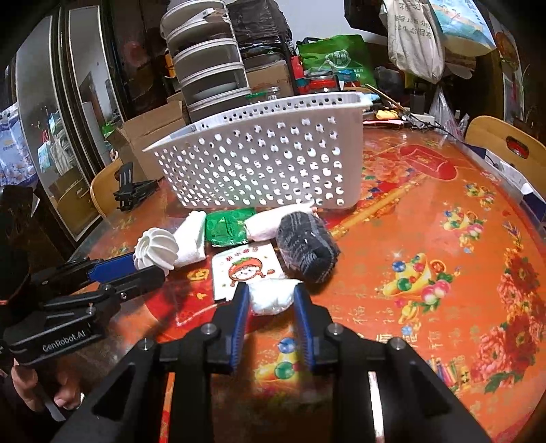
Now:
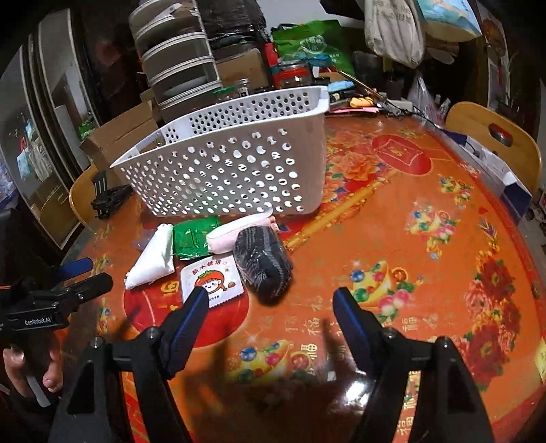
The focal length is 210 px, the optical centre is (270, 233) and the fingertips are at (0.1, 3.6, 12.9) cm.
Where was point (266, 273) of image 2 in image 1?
[316, 253]
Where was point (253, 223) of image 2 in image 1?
[296, 209]
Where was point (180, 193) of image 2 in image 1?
[216, 181]
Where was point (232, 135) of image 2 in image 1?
[282, 120]
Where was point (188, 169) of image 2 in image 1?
[230, 154]
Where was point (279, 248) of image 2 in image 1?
[326, 232]
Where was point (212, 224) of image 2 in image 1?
[248, 214]
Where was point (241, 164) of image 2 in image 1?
[287, 150]
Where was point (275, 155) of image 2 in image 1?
[321, 143]
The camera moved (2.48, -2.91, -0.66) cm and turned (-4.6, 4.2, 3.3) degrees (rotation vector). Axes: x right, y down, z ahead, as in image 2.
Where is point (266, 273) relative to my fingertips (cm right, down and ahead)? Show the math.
Match in image 1: (316, 253)
Lens distortion: small
Corrected for the turn = (316, 253) rotated by (4.6, -4.2, -3.3) degrees = (301, 234)
Shift in y = 234 − 273 = -39 px
Pixels from centre = 234 − 233 = 1 px
Depth = (focal length × move down − pixels from centre × move ahead) / shift = (210 × (-2.91) − 1 × (-0.66)) / (-39) = (-611.1 − (-0.66)) / (-39) = -610.44 / (-39) = 15.7 cm
Right of the camera = (x − centre x) × depth / focal length = (266 − 270) × 15.7 / 210 = -0.3 cm
Down from the camera = (y − centre y) × depth / focal length = (273 − 233) × 15.7 / 210 = 3.0 cm
From the fingertips = (right, down, depth) − fingertips = (-0.3, 3.0, 15.7) − (0.1, 3.6, 12.9) = (-0.4, -0.6, 2.8) cm
Would closing now pinch that exact spot? no
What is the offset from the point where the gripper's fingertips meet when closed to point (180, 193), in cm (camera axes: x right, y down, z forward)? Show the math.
Match in image 1: (216, 181)
Lens distortion: small
Corrected for the turn = (216, 181) rotated by (4.6, -4.2, -3.3) degrees = (194, 165)
Shift in y = 165 − 193 = -28 px
Pixels from centre = 165 − 233 = -68 px
Depth = (focal length × move down − pixels from centre × move ahead) / shift = (210 × (-2.91) − (-68) × (-0.66)) / (-28) = (-611.1 − 44.88) / (-28) = -655.98 / (-28) = 23.4 cm
Right of the camera ≈ -11.0 cm
Down from the camera ≈ -4.9 cm
From the fingertips = (right, down, depth) − fingertips = (-11.0, -4.9, 23.4) − (0.1, 3.6, 12.9) = (-11.1, -8.5, 10.5) cm
Would closing now pinch that exact spot? no
